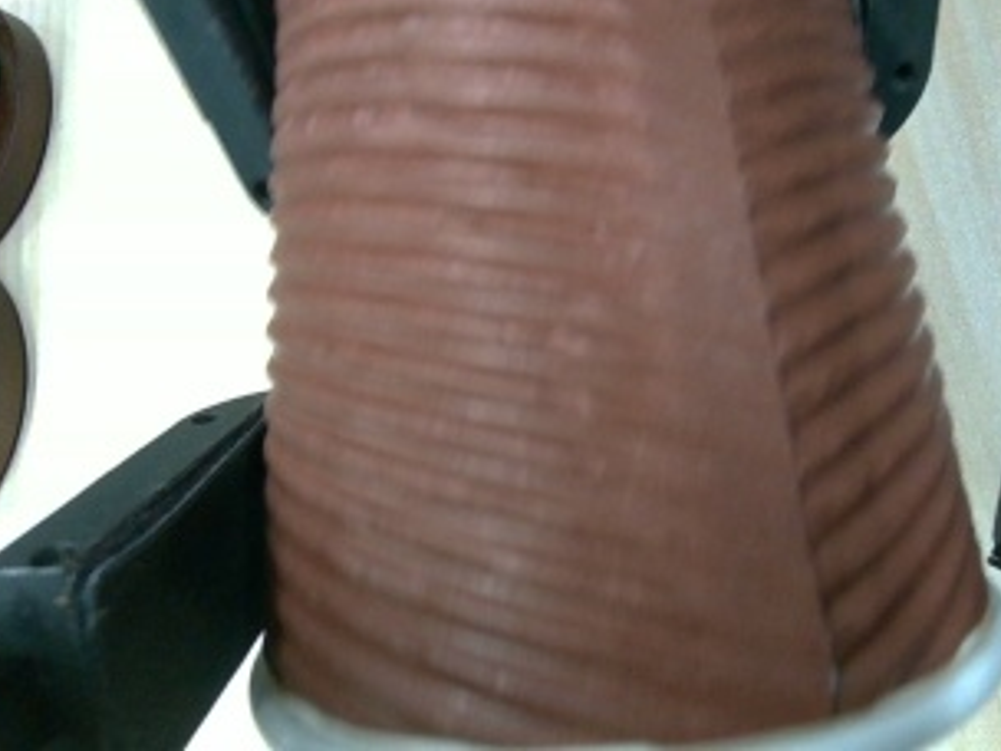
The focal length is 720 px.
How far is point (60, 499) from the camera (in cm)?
23.0
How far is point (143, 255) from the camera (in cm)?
23.2
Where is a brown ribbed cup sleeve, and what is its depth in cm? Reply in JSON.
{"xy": [554, 370], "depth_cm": 6.3}
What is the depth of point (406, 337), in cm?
6.7
